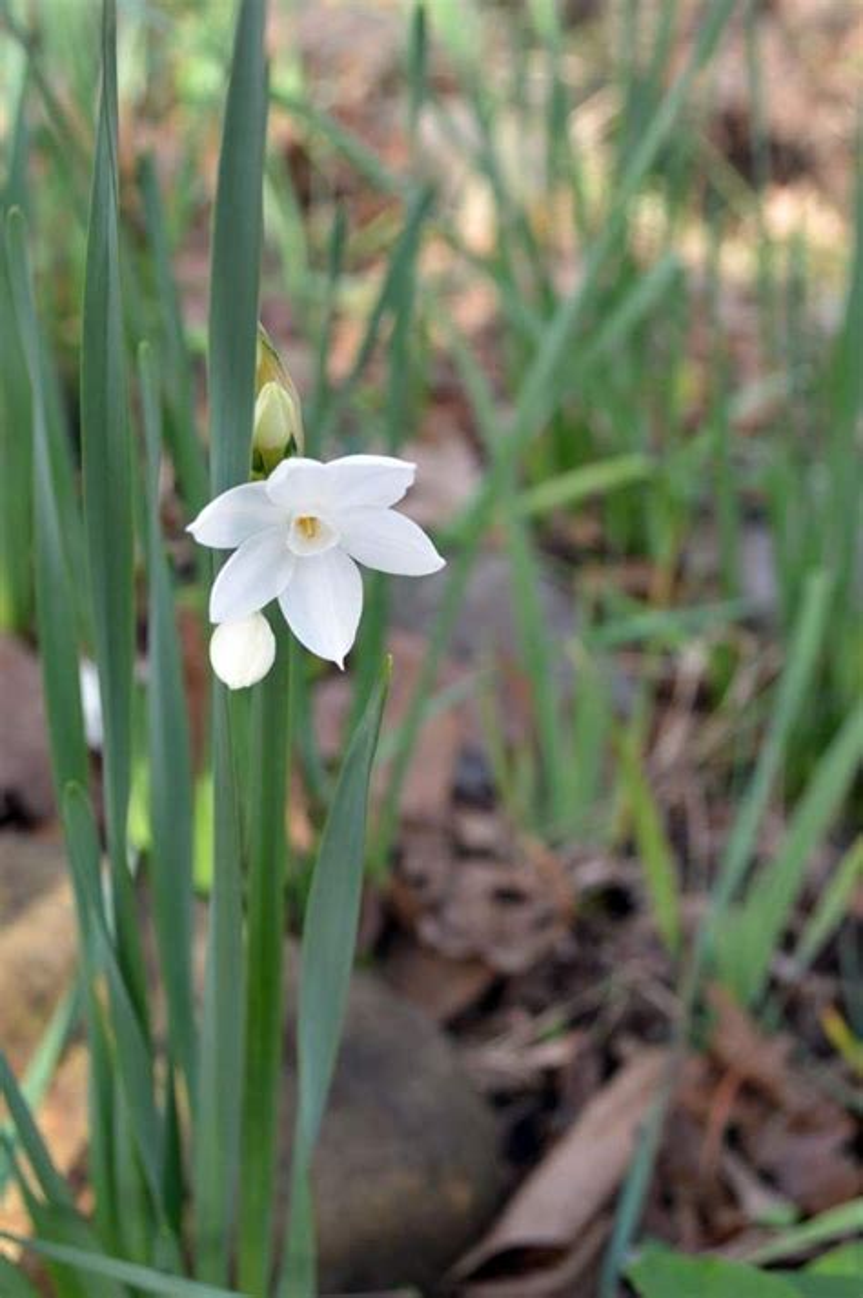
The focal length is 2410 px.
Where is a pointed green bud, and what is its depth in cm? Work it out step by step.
Position in the image: (274, 408)
Edge pixels: (261, 324), (270, 472)
Span in pixels = sqrt((270 - 261)^2 + (472 - 324)^2) = 148 px
Physical span: about 2.2 cm
Depth = focal length * physical span / span in pixels = 2410 * 2.2 / 148 = 35.8 cm
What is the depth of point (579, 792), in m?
0.687
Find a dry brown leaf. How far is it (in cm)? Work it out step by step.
Position in the image: (576, 1169)
Edge pixels: (467, 1278), (667, 1053)
Span in pixels = sqrt((667 - 467)^2 + (1278 - 1053)^2) = 301 px
Physical span: about 7.0 cm
Depth = focal length * physical span / span in pixels = 2410 * 7.0 / 301 = 56.0 cm
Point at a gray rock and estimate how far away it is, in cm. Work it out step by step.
Position in the image: (397, 1153)
Edge pixels: (397, 996), (397, 1284)
Span in pixels = 1284 - 996 = 288 px
Physical span: about 6.4 cm
Depth = focal length * physical span / span in pixels = 2410 * 6.4 / 288 = 53.6 cm
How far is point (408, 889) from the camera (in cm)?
65.2
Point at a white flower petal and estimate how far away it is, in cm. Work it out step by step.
Position in the image: (324, 603)
Edge pixels: (323, 554), (326, 658)
Span in pixels = sqrt((326 - 323)^2 + (658 - 554)^2) = 104 px
Physical span: about 1.5 cm
Depth = focal length * physical span / span in pixels = 2410 * 1.5 / 104 = 34.8 cm
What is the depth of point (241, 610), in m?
0.345
